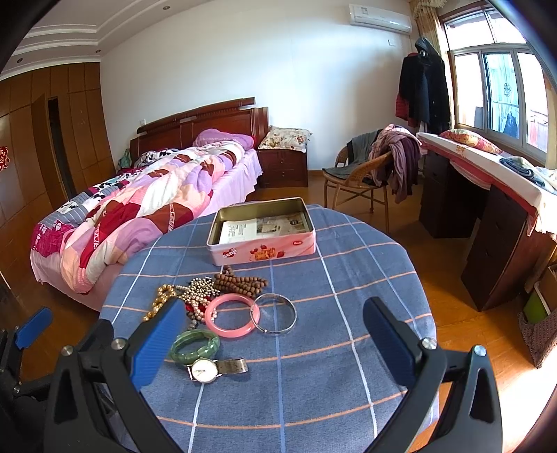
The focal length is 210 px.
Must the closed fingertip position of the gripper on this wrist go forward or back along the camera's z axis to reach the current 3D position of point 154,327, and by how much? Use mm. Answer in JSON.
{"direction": "back", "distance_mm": 53}

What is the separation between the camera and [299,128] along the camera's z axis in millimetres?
2193

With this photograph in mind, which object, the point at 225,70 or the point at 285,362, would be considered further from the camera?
the point at 225,70

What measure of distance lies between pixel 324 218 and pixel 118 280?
0.480 m

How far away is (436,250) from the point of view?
120.6cm

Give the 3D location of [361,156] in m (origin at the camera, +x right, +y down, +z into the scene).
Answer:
(0.658, -0.597, 1.401)

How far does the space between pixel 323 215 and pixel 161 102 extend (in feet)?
9.803

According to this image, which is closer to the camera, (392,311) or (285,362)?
(285,362)

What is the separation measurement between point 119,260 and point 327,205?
5.063 ft

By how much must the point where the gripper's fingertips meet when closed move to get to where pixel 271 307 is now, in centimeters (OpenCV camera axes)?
(-0.3, 6.5, 17.1)

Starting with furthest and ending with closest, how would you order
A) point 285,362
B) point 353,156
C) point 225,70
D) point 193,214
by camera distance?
point 225,70 → point 353,156 → point 193,214 → point 285,362

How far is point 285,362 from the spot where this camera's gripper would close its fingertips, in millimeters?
145

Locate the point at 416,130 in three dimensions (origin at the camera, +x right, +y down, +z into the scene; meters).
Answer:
(1.551, -1.152, 1.687)

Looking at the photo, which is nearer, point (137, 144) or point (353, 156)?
point (353, 156)

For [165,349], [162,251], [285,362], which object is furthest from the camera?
[162,251]

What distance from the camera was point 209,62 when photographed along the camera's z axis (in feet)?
6.229

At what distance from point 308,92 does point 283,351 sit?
257.8cm

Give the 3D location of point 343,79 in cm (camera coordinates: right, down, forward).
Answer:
(82.3, -182.3, 186.2)

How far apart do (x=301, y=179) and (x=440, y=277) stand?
1.697 metres

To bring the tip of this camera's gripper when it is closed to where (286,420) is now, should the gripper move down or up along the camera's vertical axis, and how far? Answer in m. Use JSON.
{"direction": "down", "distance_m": 0.147}

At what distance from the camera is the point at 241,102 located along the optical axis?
2098 millimetres

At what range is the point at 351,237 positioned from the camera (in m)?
0.411

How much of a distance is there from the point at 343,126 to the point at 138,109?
2.878 metres

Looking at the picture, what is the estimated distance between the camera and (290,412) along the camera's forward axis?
0.539 feet

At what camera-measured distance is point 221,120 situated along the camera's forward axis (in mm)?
2172

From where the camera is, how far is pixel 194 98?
2.179 metres

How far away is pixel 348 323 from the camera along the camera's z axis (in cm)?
25.2
